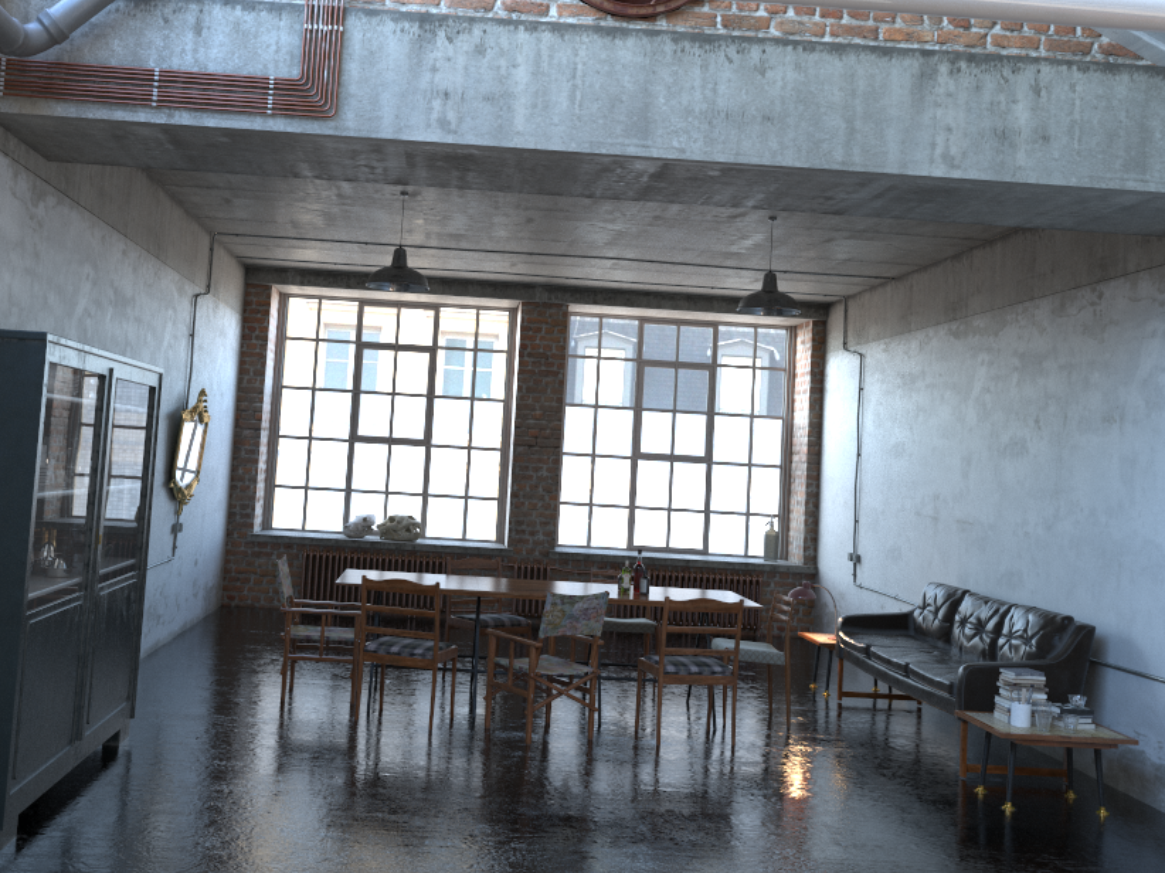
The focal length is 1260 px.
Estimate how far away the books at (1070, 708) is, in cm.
762.0
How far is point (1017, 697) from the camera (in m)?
7.660
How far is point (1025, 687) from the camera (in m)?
7.667
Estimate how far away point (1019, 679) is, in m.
7.679
